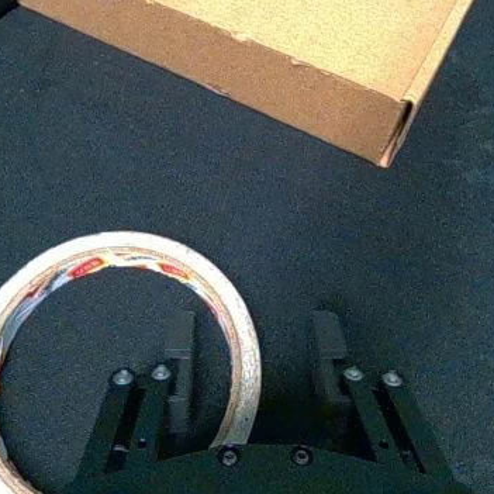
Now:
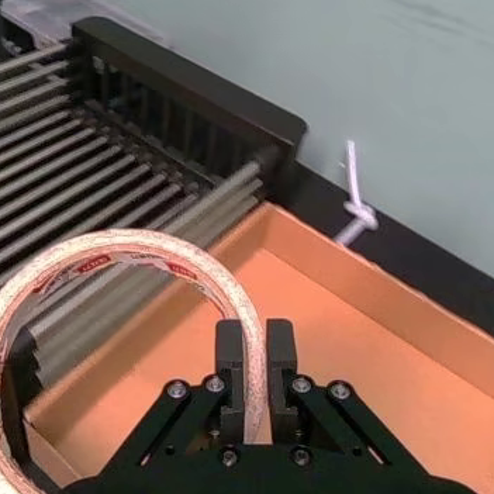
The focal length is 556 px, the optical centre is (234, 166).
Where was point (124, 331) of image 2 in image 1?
out of view
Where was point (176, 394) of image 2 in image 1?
on the gripper
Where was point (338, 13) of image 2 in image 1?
out of view
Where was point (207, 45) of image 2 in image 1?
out of view
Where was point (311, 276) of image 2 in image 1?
out of view
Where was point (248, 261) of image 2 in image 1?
out of view
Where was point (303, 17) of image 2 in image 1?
out of view
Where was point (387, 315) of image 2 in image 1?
out of view
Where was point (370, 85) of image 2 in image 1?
out of view
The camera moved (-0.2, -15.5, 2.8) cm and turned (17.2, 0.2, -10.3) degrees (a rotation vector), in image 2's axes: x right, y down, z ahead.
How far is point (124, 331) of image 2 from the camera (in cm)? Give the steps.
Match in image 1: out of view, so can't triangulate
Depth ≈ 28.3 cm
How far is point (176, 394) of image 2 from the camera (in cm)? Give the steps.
Match in image 1: it moves with the camera, so can't triangulate
Depth ≈ 15.0 cm
